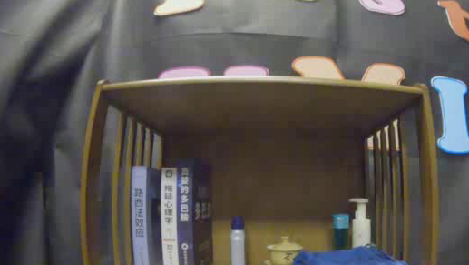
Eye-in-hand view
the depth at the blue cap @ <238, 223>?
The blue cap @ <238, 223> is at a depth of 0.622 m.

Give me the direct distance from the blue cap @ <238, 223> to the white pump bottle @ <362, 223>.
Between the blue cap @ <238, 223> and the white pump bottle @ <362, 223>, the distance is 0.280 m.

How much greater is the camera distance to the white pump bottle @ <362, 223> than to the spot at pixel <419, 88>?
Compared with the spot at pixel <419, 88>, the white pump bottle @ <362, 223> is farther from the lens by 0.139 m.

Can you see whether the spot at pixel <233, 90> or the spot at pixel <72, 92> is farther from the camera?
Ranking the spot at pixel <233, 90> and the spot at pixel <72, 92> by depth, the farther comes out as the spot at pixel <72, 92>.

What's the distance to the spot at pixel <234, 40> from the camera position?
The spot at pixel <234, 40> has a depth from the camera of 0.927 m.

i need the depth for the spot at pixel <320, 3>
From the look of it, the spot at pixel <320, 3> is 0.965 m from the camera.

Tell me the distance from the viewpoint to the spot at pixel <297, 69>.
From the look of it, the spot at pixel <297, 69> is 0.880 m from the camera.

